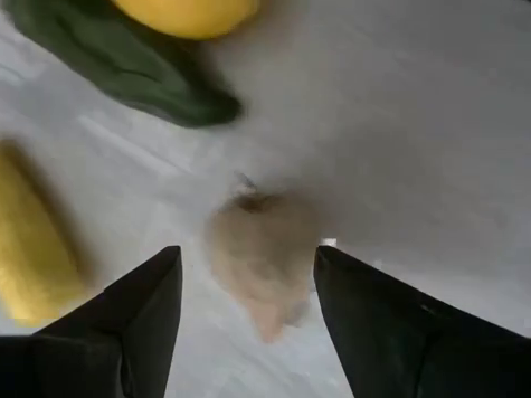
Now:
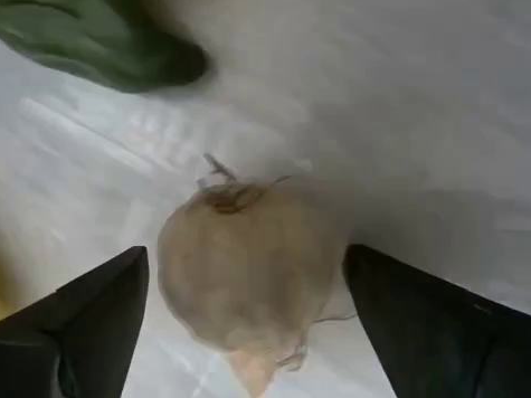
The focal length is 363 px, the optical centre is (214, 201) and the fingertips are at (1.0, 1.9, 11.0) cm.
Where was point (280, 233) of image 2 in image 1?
[289, 228]
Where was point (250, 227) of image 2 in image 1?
[270, 222]
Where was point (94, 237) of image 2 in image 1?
[154, 229]
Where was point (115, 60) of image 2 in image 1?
[178, 105]
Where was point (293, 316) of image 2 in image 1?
[296, 279]
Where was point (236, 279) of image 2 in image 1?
[258, 258]
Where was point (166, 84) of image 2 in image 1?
[211, 123]
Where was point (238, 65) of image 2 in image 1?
[263, 109]
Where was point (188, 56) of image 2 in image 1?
[230, 106]
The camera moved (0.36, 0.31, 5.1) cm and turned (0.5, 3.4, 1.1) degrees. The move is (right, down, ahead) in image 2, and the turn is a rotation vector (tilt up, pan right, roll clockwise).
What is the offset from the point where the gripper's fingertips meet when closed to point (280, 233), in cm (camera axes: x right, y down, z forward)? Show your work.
In image 1: (289, 228)
Lens distortion: small
Without the rotation = (289, 228) rotated by (-0.5, -3.4, -1.1) degrees = (267, 230)
Parallax in x = 267 − 280 = -13 px
Pixels from centre = 267 − 214 = 53 px
Depth = (focal length × move right − pixels from centre × move ahead) / parallax = (363 × 0.36 − 53 × 5.1) / (-13) = (130.68 − 270.3) / (-13) = -139.62 / (-13) = 10.7 cm
Right of the camera = (x − centre x) × depth / focal length = (280 − 214) × 10.7 / 363 = 1.9 cm
Down from the camera = (y − centre y) × depth / focal length = (233 − 201) × 10.7 / 363 = 0.9 cm
From the fingertips = (right, down, depth) − fingertips = (1.9, 0.9, 10.7) − (1.0, 1.9, 11.0) = (0.9, -1.0, -0.3) cm
Between the fingers? yes
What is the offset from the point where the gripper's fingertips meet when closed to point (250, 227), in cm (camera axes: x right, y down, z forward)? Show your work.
In image 1: (270, 222)
Lens distortion: small
Without the rotation = (270, 222) rotated by (-0.5, -3.4, -1.1) degrees = (249, 224)
Parallax in y = 224 − 227 = -3 px, too small to triangulate
Estimated depth ≈ 11.0 cm
Right of the camera = (x − centre x) × depth / focal length = (250 − 214) × 11.0 / 363 = 1.1 cm
Down from the camera = (y − centre y) × depth / focal length = (227 − 201) × 11.0 / 363 = 0.8 cm
From the fingertips = (right, down, depth) − fingertips = (1.1, 0.8, 11.0) − (1.0, 1.9, 11.0) = (0.1, -1.1, 0.0) cm
Between the fingers? maybe
